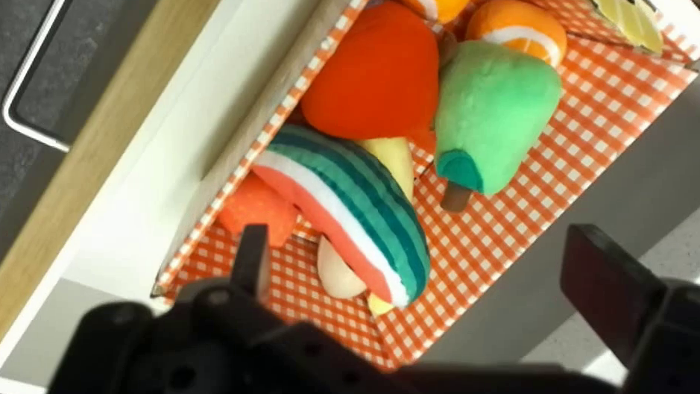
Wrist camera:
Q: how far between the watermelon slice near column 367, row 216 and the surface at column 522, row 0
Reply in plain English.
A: 6.0 in
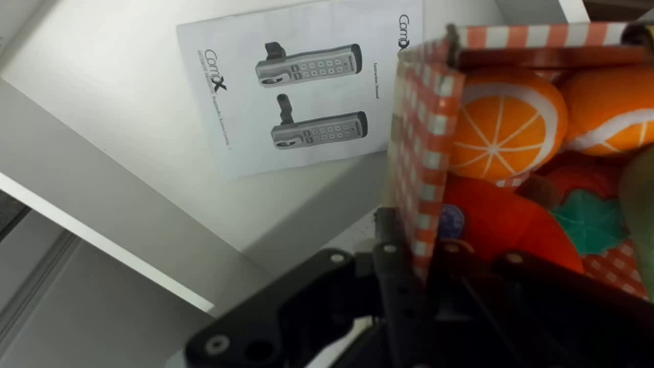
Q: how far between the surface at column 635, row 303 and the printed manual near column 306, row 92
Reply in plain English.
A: 11.5 in
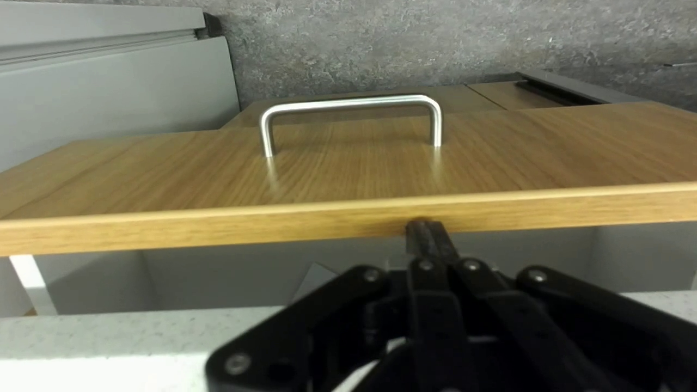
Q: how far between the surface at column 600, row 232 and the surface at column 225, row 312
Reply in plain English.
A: 10.6 in
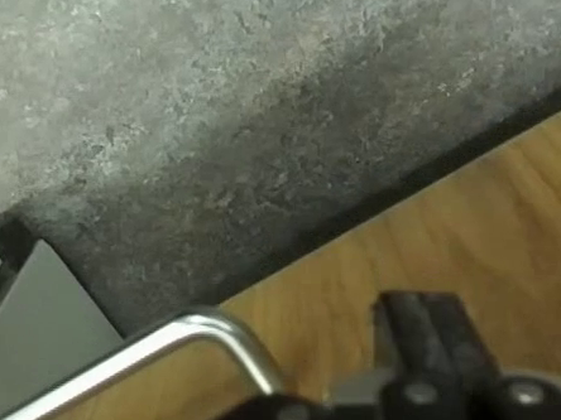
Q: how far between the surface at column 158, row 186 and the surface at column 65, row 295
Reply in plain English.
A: 6.1 in
